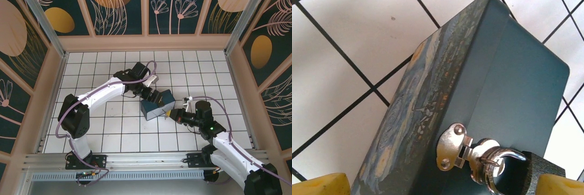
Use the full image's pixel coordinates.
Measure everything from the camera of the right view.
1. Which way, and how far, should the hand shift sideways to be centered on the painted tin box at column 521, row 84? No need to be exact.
4 cm to the right
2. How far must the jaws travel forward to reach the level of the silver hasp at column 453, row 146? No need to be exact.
1 cm
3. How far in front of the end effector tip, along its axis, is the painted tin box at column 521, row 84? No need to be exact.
4 cm
